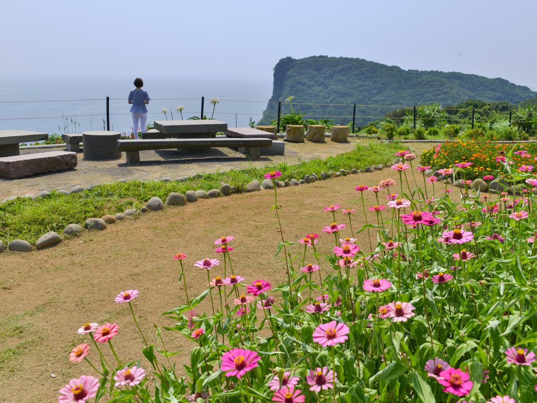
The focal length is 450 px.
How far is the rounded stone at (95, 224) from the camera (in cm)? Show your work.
Edges: (84, 223), (106, 225)
Physical size ≈ 23.1 cm
Size in pixels = sqrt((106 - 84)^2 + (225 - 223)^2) = 22 px
Depth = focal length * physical size / size in pixels = 450 * 23.1 / 22 = 472.5 cm
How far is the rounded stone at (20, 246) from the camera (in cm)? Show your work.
Edges: (7, 245), (33, 247)
Physical size ≈ 24.0 cm
Size in pixels = sqrt((33 - 7)^2 + (247 - 245)^2) = 26 px
Depth = focal length * physical size / size in pixels = 450 * 24.0 / 26 = 415.4 cm
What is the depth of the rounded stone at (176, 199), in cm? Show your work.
Edges: (166, 200), (186, 200)
Physical size ≈ 25.7 cm
Size in pixels = 186 - 166 = 20 px
Depth = focal length * physical size / size in pixels = 450 * 25.7 / 20 = 578.2 cm
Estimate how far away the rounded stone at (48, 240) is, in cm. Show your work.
Edges: (35, 246), (61, 236)
Physical size ≈ 26.6 cm
Size in pixels = sqrt((61 - 35)^2 + (246 - 236)^2) = 28 px
Depth = focal length * physical size / size in pixels = 450 * 26.6 / 28 = 427.5 cm
